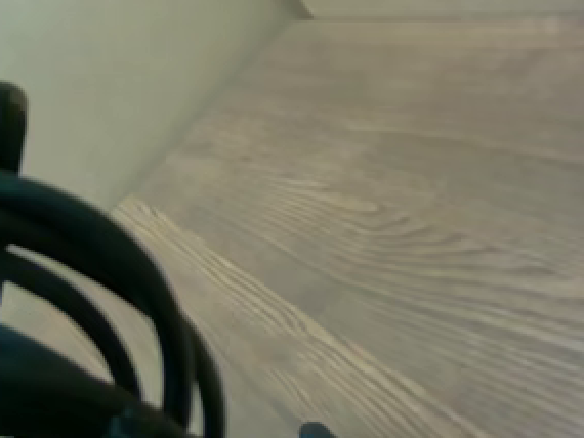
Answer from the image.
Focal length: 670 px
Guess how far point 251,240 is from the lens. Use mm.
715 millimetres
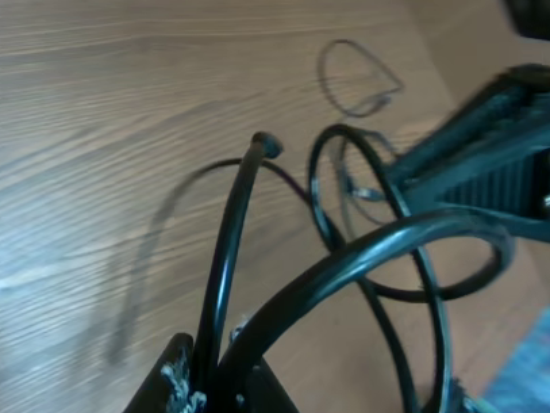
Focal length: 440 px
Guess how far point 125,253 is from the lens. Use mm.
435 millimetres
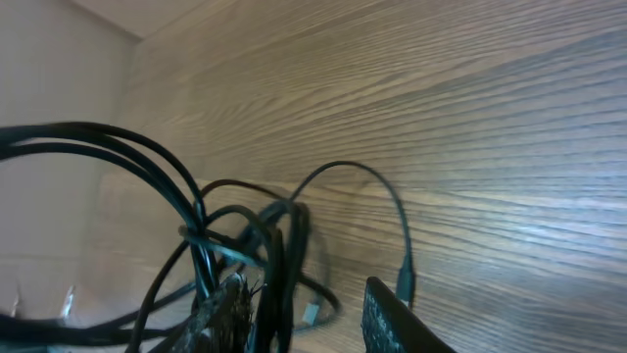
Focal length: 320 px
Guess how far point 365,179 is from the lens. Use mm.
323 millimetres
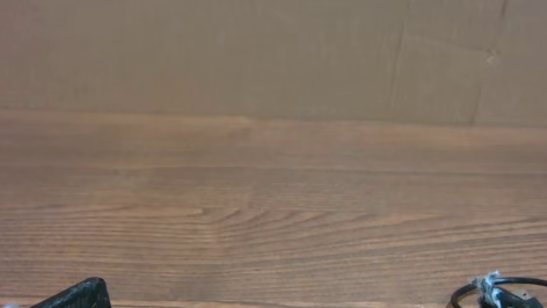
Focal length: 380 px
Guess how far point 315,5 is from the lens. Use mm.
547 millimetres
